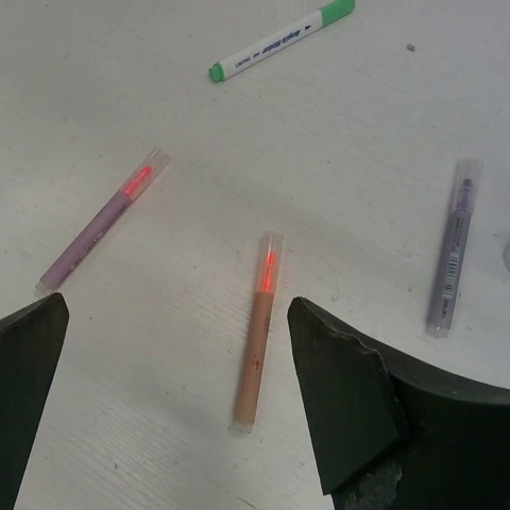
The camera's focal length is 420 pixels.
How far are you from the orange-barrelled marker at pixel (272, 243)? Measure from the fingertips. About 12.8 cm from the orange-barrelled marker at pixel (272, 243).
Is the lilac-pink marker at pixel (156, 159) found on the right side of the jaws from the camera's view? (yes/no) No.
Tell me the gap between the fingertips and the grey-purple marker at pixel (468, 172). About 23.5 cm from the grey-purple marker at pixel (468, 172).
Along the tool's pointing axis, how far past the tip is the lilac-pink marker at pixel (156, 159)? Still 14.6 cm.
